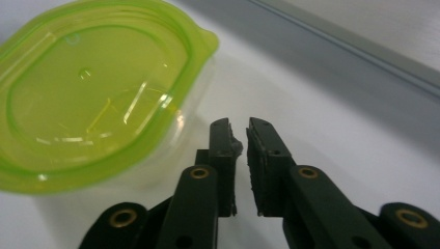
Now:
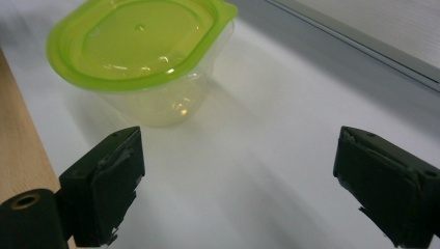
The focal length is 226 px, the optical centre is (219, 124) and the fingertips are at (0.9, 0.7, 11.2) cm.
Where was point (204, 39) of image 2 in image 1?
[176, 84]
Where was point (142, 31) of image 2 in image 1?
[90, 78]
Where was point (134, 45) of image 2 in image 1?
[82, 99]
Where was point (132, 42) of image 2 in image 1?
[80, 94]
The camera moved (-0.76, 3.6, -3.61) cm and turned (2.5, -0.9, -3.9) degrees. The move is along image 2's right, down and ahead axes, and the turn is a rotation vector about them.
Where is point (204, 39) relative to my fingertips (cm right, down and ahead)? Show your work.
In image 1: (176, 84)
Lens distortion: small
Without the rotation = (176, 84) rotated by (-2.5, 0.9, 3.9) degrees = (182, 92)
Shift in y = 92 − 39 = 53 px
Pixels from centre = 92 − 124 = -32 px
Depth = (focal length × move down − pixels from centre × move ahead) / shift = (226 × 3.6 − (-32) × (-3.61)) / 53 = (813.6 − 115.52) / 53 = 698.08 / 53 = 13.2 cm
Right of the camera = (x − centre x) × depth / focal length = (204 − 219) × 13.2 / 226 = -0.9 cm
Down from the camera = (y − centre y) × depth / focal length = (39 − 124) × 13.2 / 226 = -5.0 cm
Offset = (right, down, depth) − fingertips = (-0.9, -5.0, 13.2) − (0.9, 0.7, 11.2) = (-1.8, -5.7, 2.0) cm
Between the fingers? no
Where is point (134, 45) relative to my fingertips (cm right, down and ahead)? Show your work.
In image 1: (82, 99)
Lens distortion: small
Without the rotation = (82, 99) rotated by (-2.5, 0.9, 3.9) degrees = (89, 100)
Shift in y = 100 − 45 = 55 px
Pixels from centre = 100 − 124 = -24 px
Depth = (focal length × move down − pixels from centre × move ahead) / shift = (226 × 3.6 − (-24) × (-3.61)) / 55 = (813.6 − 86.64) / 55 = 726.96 / 55 = 13.2 cm
Right of the camera = (x − centre x) × depth / focal length = (134 − 219) × 13.2 / 226 = -5.0 cm
Down from the camera = (y − centre y) × depth / focal length = (45 − 124) × 13.2 / 226 = -4.6 cm
Offset = (right, down, depth) − fingertips = (-5.0, -4.6, 13.2) − (0.9, 0.7, 11.2) = (-5.9, -5.3, 2.0) cm
Between the fingers? no
